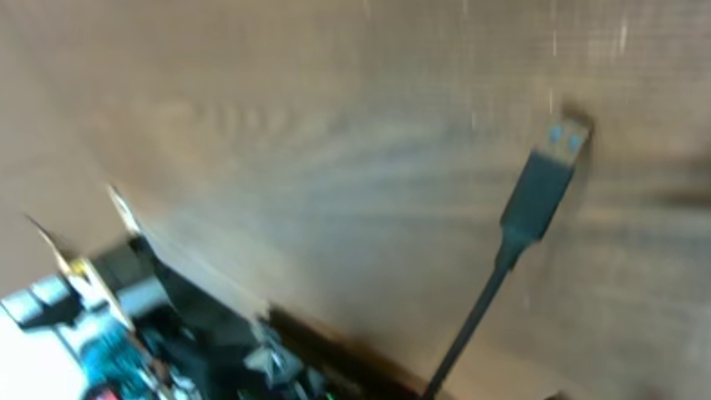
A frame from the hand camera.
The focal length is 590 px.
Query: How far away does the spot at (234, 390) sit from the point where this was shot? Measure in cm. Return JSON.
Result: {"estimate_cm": 191.2}
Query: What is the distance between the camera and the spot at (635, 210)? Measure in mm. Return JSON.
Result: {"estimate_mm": 173}
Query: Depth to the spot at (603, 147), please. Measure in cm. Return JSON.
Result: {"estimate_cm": 17.1}
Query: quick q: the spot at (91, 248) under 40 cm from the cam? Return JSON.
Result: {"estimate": false}
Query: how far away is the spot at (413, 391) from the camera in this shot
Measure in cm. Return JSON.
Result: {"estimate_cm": 38.7}
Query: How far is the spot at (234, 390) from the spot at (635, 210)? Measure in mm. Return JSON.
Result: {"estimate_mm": 1905}
